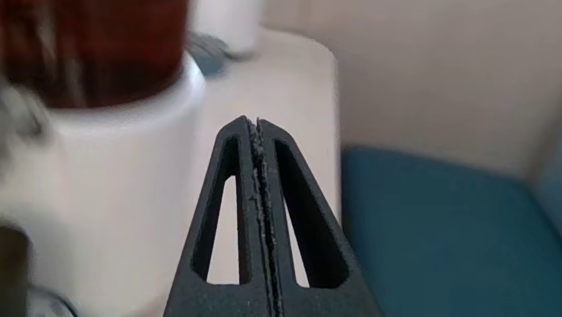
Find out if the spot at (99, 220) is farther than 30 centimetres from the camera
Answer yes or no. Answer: yes
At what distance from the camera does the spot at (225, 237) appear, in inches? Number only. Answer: 24.0
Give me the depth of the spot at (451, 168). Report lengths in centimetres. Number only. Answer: 143.7
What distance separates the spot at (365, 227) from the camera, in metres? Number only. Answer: 1.155
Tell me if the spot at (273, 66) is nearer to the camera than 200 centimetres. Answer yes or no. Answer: yes
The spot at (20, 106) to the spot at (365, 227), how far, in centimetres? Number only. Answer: 94.8
